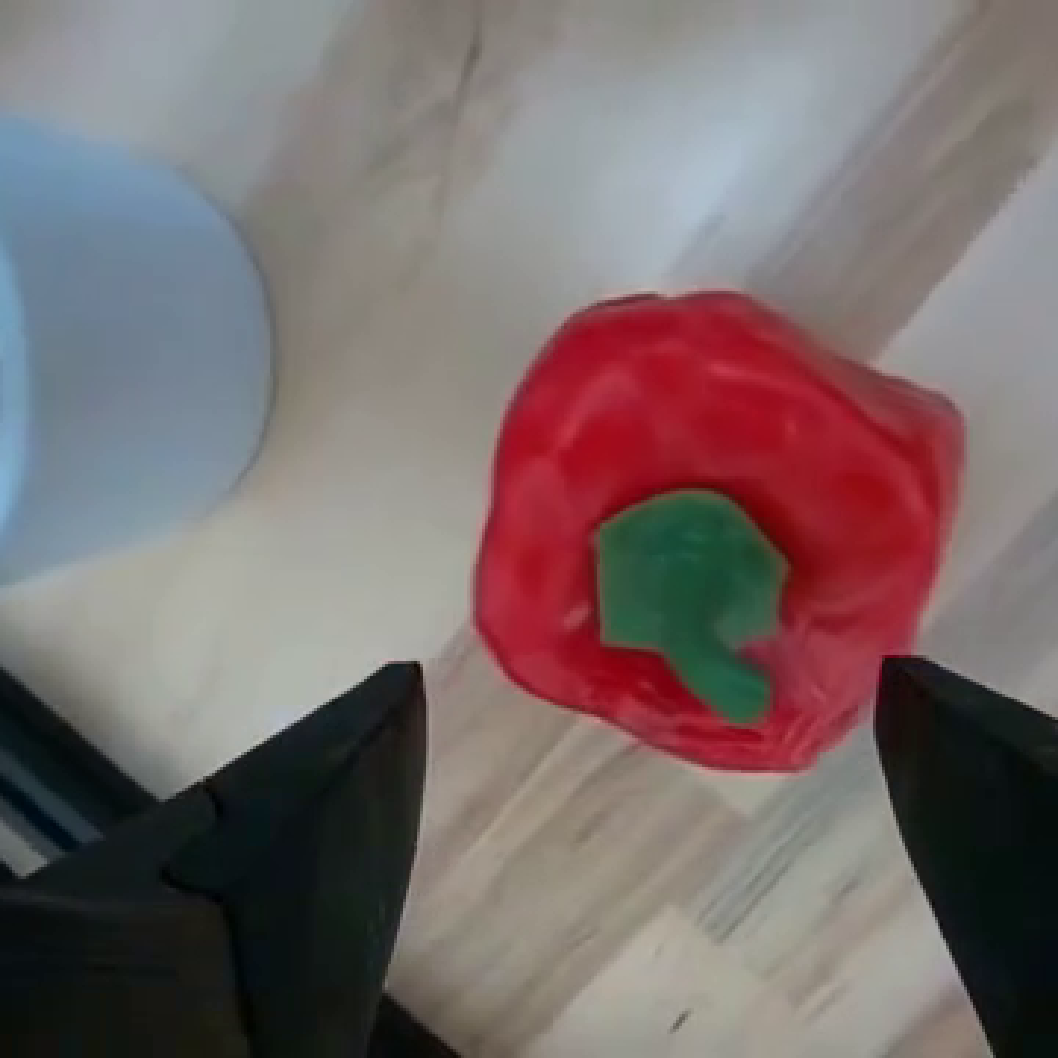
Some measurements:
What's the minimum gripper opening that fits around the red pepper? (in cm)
Roughly 6.2 centimetres
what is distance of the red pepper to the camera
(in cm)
Roughly 12.7 centimetres
